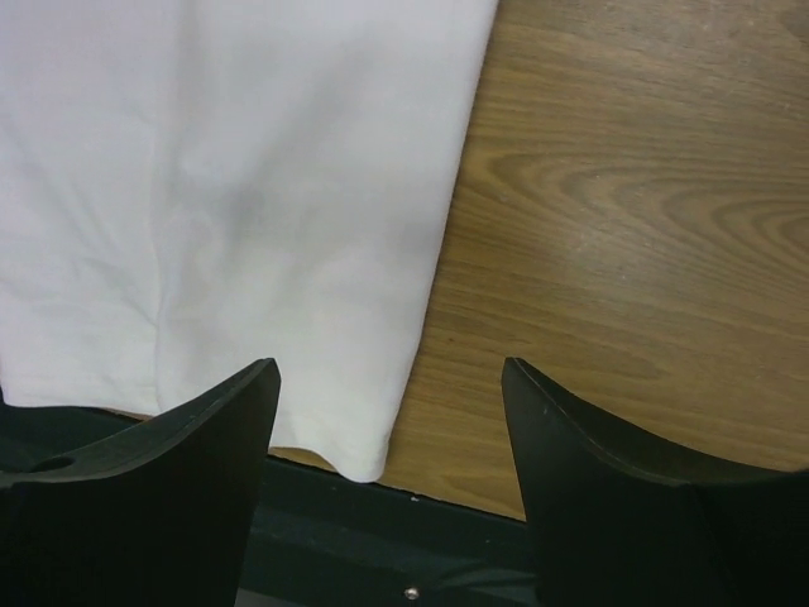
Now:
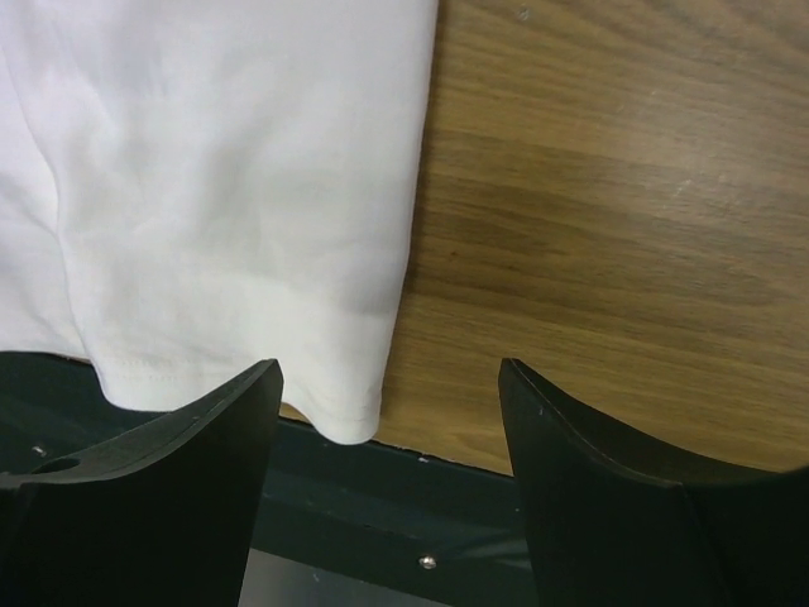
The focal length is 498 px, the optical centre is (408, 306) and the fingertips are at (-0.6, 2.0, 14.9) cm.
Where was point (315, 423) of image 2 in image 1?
[337, 466]
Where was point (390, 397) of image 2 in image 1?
[394, 446]
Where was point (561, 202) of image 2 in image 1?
[525, 309]
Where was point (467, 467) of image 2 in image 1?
[449, 504]
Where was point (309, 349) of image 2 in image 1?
[337, 404]
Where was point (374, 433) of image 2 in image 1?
[381, 474]
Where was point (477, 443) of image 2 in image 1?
[459, 483]
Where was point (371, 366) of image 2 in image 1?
[386, 415]
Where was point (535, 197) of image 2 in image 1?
[508, 305]
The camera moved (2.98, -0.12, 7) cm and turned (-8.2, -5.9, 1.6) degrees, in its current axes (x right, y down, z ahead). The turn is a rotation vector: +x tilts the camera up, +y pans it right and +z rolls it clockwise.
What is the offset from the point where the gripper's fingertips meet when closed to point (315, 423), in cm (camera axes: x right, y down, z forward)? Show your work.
Match in image 1: (337, 466)
Lens distortion: small
Corrected for the turn = (337, 466) rotated by (8.2, 5.9, -1.6) degrees = (394, 390)
Shift in x = 394 − 315 = 79 px
Pixels from centre = 394 − 408 = -14 px
Depth = (focal length × move right − pixels from centre × move ahead) ÷ shift = (498 × 2.98 − (-14) × 7) ÷ 79 = (1484.04 − (-98)) ÷ 79 = 1582.04 ÷ 79 = 20.0 cm
Right of the camera = (x − centre x) × depth ÷ focal length = (315 − 408) × 20.0 ÷ 498 = -3.7 cm
Down from the camera = (y − centre y) × depth ÷ focal length = (423 − 306) × 20.0 ÷ 498 = 4.7 cm
From the fingertips = (right, down, depth) − fingertips = (-3.7, 4.7, 20.0) − (-0.6, 2.0, 14.9) = (-3.1, 2.7, 5.1) cm
Between the fingers? no
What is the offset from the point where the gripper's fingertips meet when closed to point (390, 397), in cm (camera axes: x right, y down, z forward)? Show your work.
Match in image 1: (394, 446)
Lens distortion: small
Corrected for the turn = (394, 446) rotated by (8.2, 5.9, -1.6) degrees = (448, 371)
Shift in x = 448 − 390 = 58 px
Pixels from centre = 448 − 408 = 40 px
Depth = (focal length × move right − pixels from centre × move ahead) ÷ shift = (498 × 2.98 − 40 × 7) ÷ 58 = (1484.04 − 280) ÷ 58 = 1204.04 ÷ 58 = 20.8 cm
Right of the camera = (x − centre x) × depth ÷ focal length = (390 − 408) × 20.8 ÷ 498 = -0.8 cm
Down from the camera = (y − centre y) × depth ÷ focal length = (397 − 306) × 20.8 ÷ 498 = 3.8 cm
From the fingertips = (right, down, depth) − fingertips = (-0.8, 3.8, 20.8) − (-0.6, 2.0, 14.9) = (-0.2, 1.8, 5.9) cm
Between the fingers? no
